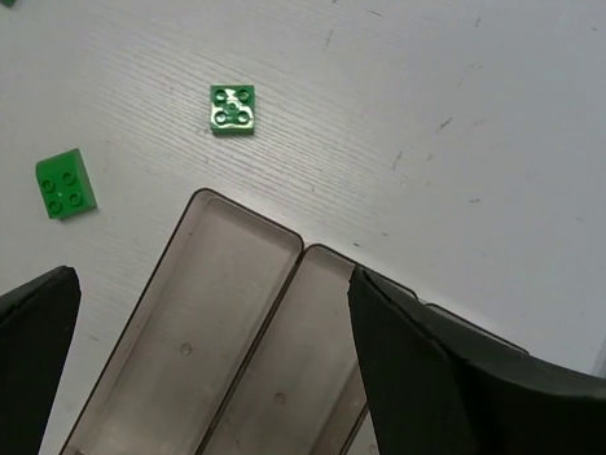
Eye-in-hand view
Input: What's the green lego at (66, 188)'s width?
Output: 34 mm.
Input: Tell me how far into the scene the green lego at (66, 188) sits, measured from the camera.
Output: 368 mm.
